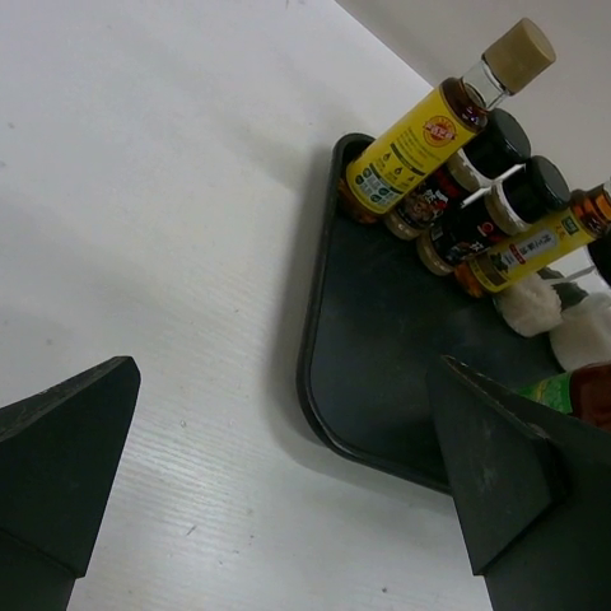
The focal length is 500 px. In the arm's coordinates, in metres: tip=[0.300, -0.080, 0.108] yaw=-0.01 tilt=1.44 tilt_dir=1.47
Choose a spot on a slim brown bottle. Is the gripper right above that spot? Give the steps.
Slim brown bottle: at (451, 115)
Where the gripper would land: (158, 440)
Error right in the picture ≈ 0.105 m
Error up in the picture ≈ 0.178 m
Picture right, in the arm's axes = (cos(yaw), sin(yaw)) = (cos(-0.01), sin(-0.01)) = (1.000, -0.010)
Picture up, in the arm's axes = (-sin(yaw), cos(yaw)) = (0.010, 1.000)
Move = error right · picture right + error up · picture up = 0.105 · (1.000, -0.010) + 0.178 · (0.010, 1.000) = (0.107, 0.177) m
Goal = tip + move = (0.300, -0.080) + (0.107, 0.177) = (0.407, 0.097) m
Distance to move = √(0.107² + 0.177²) = 0.207 m
Lined up (within 0.02 m)? 0.207 ≥ 0.02, so no
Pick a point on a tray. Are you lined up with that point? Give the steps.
Tray: at (383, 317)
Where the gripper would land: (158, 440)
Error right in the picture ≈ 0.141 m
Error up in the picture ≈ 0.104 m
Picture right, in the arm's axes = (cos(yaw), sin(yaw)) = (cos(-0.01), sin(-0.01)) = (1.000, -0.010)
Picture up, in the arm's axes = (-sin(yaw), cos(yaw)) = (0.010, 1.000)
Move = error right · picture right + error up · picture up = 0.141 · (1.000, -0.010) + 0.104 · (0.010, 1.000) = (0.142, 0.103) m
Goal = tip + move = (0.300, -0.080) + (0.142, 0.103) = (0.442, 0.023) m
Distance to move = √(0.142² + 0.103²) = 0.175 m
Lined up (within 0.02 m)? 0.175 ≥ 0.02, so no
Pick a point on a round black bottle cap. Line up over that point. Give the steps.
Round black bottle cap: at (502, 147)
Where the gripper would land: (158, 440)
Error right in the picture ≈ 0.149 m
Error up in the picture ≈ 0.179 m
Picture right, in the arm's axes = (cos(yaw), sin(yaw)) = (cos(-0.01), sin(-0.01)) = (1.000, -0.010)
Picture up, in the arm's axes = (-sin(yaw), cos(yaw)) = (0.010, 1.000)
Move = error right · picture right + error up · picture up = 0.149 · (1.000, -0.010) + 0.179 · (0.010, 1.000) = (0.151, 0.178) m
Goal = tip + move = (0.300, -0.080) + (0.151, 0.178) = (0.451, 0.098) m
Distance to move = √(0.151² + 0.178²) = 0.233 m
Lined up to begin with (within 0.02 m)? 0.233 ≥ 0.02, so no
